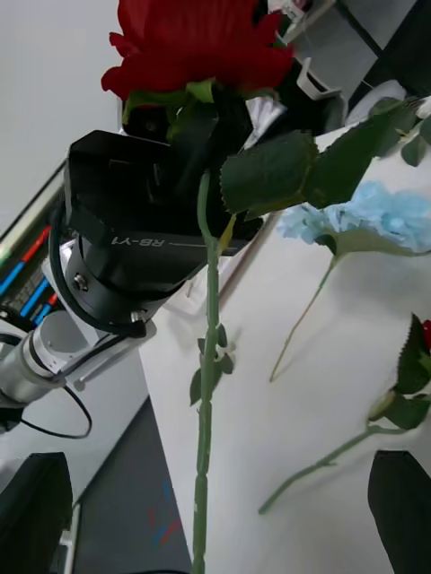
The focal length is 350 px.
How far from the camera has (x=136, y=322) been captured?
262 mm

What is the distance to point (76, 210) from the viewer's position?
18.2 centimetres

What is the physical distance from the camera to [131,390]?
2.85m

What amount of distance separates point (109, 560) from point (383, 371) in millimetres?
2434

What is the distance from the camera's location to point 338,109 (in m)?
1.63

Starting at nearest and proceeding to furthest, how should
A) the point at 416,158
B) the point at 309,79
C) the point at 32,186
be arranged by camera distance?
1. the point at 416,158
2. the point at 309,79
3. the point at 32,186

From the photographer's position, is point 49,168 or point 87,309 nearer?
point 87,309

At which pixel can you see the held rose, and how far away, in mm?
[193, 40], 157 mm

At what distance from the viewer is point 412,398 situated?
0.28m

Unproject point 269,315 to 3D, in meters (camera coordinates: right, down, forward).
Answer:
(0.097, 0.044, 0.581)

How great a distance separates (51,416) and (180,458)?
2.47 meters

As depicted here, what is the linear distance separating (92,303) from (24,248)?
194.4cm

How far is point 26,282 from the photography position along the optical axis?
192.0cm

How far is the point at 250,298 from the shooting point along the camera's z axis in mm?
667

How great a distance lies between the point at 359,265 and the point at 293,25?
2.22 meters

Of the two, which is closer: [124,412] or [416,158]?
[416,158]

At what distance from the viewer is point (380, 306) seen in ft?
1.30

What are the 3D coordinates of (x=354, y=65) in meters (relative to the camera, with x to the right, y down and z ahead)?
(0.968, -1.510, 2.356)
